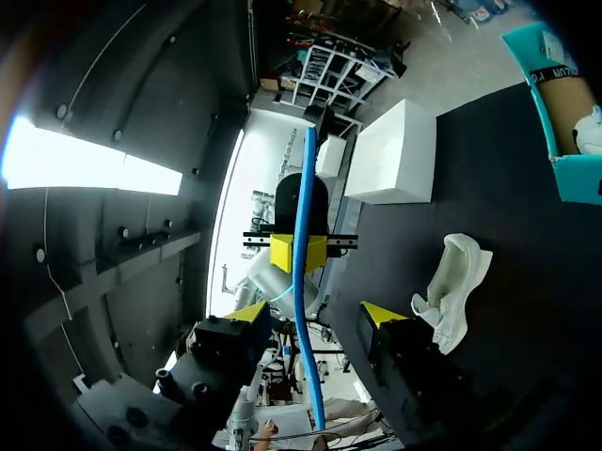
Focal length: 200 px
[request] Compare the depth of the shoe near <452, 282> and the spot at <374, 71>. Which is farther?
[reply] My answer is the spot at <374, 71>.
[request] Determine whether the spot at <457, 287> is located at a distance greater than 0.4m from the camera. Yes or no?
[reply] no
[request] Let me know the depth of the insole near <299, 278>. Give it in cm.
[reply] It's about 10.9cm away.
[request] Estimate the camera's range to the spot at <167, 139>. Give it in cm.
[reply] Looks like 242.1cm.
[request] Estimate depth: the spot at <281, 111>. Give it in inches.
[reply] Maybe 170.1in.
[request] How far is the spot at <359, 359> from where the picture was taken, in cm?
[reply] Roughly 64.5cm from the viewpoint.
